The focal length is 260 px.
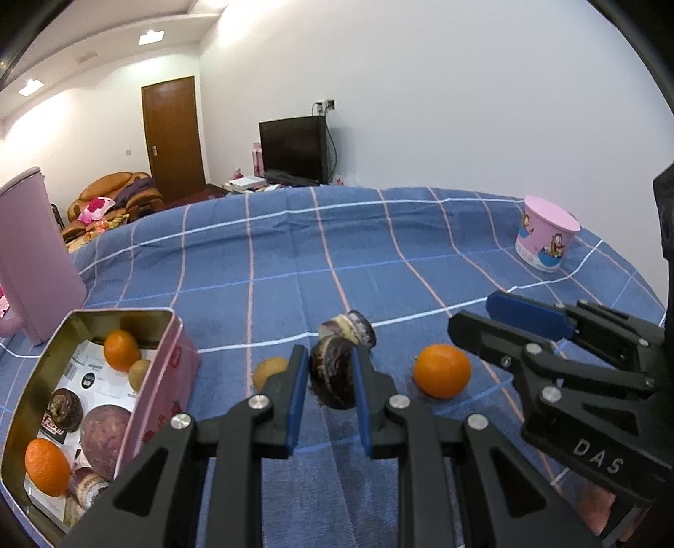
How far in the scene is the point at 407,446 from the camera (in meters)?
0.059

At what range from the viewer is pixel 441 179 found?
104.1 centimetres

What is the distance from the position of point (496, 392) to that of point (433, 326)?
81 mm

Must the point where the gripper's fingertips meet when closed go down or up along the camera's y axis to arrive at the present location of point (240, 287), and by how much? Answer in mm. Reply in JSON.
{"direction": "up", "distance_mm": 36}

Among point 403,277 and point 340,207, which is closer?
point 403,277

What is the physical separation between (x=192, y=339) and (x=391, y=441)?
0.639 feet

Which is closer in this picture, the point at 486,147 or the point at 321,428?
the point at 321,428

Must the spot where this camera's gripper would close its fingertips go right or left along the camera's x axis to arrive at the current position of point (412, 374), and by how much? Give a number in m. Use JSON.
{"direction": "right", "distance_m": 0.061}

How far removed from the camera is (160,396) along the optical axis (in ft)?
0.394

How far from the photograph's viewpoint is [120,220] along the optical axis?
157.3cm

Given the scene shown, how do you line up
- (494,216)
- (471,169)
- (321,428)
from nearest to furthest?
1. (321,428)
2. (494,216)
3. (471,169)

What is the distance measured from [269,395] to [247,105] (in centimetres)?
283.9

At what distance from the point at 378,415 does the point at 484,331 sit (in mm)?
65

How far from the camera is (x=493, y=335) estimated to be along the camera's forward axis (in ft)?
0.317

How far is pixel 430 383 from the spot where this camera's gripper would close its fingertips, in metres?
0.070

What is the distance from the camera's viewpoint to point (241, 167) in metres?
2.659

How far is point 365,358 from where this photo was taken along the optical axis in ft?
0.358

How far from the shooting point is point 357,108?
3.955 ft

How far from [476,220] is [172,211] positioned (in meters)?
0.452

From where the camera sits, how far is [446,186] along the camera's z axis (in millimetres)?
1035

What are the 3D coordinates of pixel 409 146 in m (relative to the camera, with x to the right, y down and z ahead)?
(0.394, -0.701, 1.087)

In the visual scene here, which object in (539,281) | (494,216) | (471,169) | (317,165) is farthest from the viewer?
(317,165)

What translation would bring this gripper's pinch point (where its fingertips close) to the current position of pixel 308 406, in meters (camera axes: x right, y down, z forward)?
(-0.014, 0.042, 0.024)

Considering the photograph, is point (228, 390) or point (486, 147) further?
point (486, 147)

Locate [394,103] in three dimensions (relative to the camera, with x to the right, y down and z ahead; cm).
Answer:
(32.5, -92.7, 101.8)

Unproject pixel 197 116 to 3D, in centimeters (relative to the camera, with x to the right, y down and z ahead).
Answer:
(-214.6, -278.3, 307.5)

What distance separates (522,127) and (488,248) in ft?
2.591
